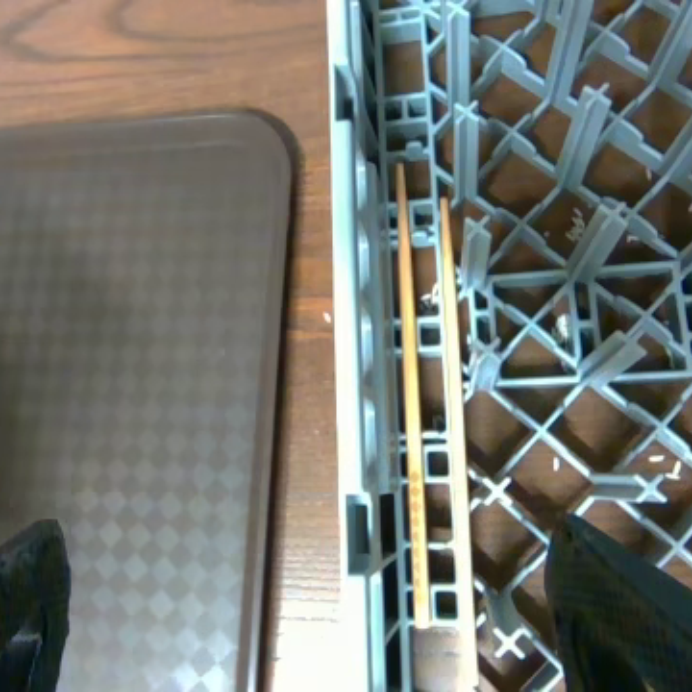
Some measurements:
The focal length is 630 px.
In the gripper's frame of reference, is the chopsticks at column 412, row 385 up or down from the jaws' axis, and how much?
81 mm down.
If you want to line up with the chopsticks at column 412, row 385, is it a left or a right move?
Right.
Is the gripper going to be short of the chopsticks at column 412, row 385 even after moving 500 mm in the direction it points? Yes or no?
No.
